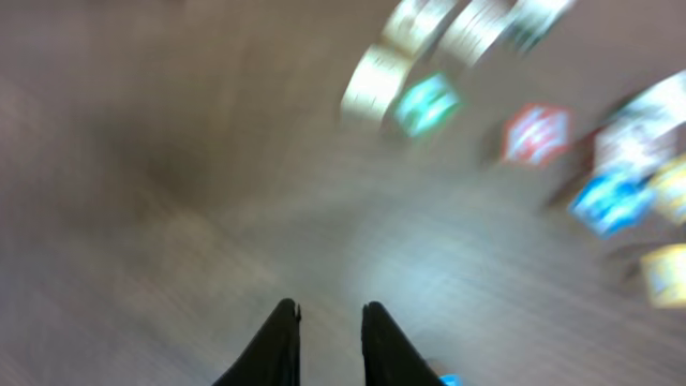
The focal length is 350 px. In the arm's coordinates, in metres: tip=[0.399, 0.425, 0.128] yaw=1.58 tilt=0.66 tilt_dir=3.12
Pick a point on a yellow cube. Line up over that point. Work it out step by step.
Yellow cube: pixel (662, 263)
Going straight down, the gripper lands at: (335, 292)
Error right in the image ≈ 0.191 m
Error up in the image ≈ 0.018 m
Image right, in the arm's axes = (cos(yaw), sin(yaw)) = (cos(1.58), sin(1.58)) = (-0.009, 1.000)
Image up, in the arm's axes = (-sin(yaw), cos(yaw)) = (-1.000, -0.009)
Move = error right × image right + error up × image up = 0.191 × (-0.009, 1.000) + 0.018 × (-1.000, -0.009) = (-0.020, 0.191) m
Target = tip + move = (0.399, 0.425) + (-0.020, 0.191) = (0.379, 0.616) m
Length of the move = √((-0.020)² + 0.191²) = 0.192 m
Lined up before the move (within 0.02 m)? 0.192 ≥ 0.02, so no
